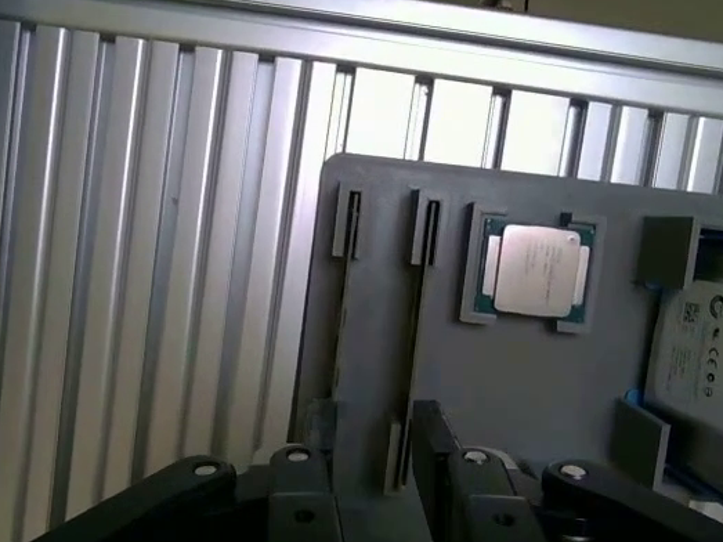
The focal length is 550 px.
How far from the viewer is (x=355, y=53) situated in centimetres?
27.1

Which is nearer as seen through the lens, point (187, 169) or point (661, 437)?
point (661, 437)

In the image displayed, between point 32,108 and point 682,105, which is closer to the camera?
point 32,108

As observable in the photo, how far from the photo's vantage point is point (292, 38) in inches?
10.56

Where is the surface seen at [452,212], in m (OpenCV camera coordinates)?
(0.045, -0.029, 0.271)

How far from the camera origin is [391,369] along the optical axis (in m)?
0.276

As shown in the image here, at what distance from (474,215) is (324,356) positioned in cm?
10.2

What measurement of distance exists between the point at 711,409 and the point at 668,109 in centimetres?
15.0

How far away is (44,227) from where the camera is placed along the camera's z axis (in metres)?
0.268

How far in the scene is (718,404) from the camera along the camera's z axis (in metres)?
0.232

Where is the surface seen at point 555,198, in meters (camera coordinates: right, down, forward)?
(0.096, -0.036, 0.275)

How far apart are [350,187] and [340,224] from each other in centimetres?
1.7

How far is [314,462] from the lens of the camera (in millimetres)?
106

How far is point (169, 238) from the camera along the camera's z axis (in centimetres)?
27.6

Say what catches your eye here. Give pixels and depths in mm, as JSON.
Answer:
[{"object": "ram", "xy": [414, 322], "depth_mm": 273}, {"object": "processor", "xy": [538, 267], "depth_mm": 263}]

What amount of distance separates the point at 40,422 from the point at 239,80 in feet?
0.673

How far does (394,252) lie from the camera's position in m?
0.272
